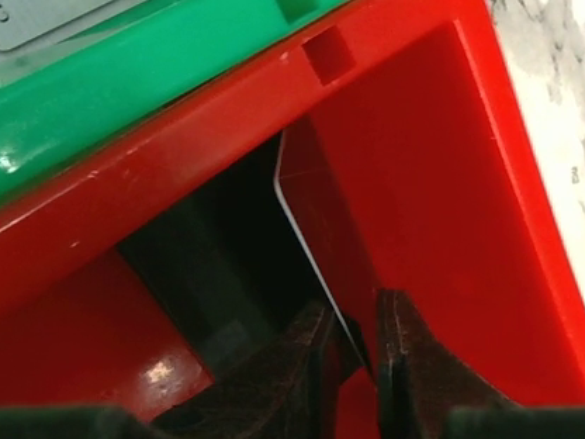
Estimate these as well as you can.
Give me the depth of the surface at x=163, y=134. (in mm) Approximately 82 mm
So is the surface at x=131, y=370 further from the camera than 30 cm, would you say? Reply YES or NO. NO
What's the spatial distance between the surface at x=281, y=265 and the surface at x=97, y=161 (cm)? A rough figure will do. Approximately 10 cm
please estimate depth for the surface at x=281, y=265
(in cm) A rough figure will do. Approximately 17 cm
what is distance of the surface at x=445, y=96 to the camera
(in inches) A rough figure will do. Approximately 4 in
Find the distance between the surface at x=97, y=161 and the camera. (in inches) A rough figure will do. Approximately 3 in
